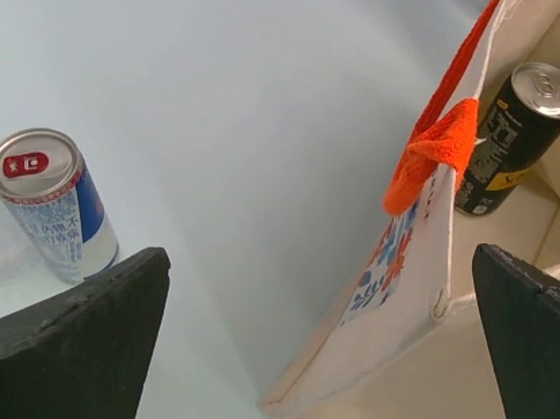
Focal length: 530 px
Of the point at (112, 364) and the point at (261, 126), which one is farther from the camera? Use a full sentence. Seen from the camera, of the point at (261, 126) and the point at (112, 364) the further one is the point at (261, 126).
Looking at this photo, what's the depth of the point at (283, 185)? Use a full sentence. The distance from the camera to the point at (283, 185) is 48.6 centimeters.
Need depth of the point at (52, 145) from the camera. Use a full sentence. The point at (52, 145) lies at roughly 33.5 centimeters from the camera.
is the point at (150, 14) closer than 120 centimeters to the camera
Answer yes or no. Yes.
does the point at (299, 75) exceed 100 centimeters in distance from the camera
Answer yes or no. No.
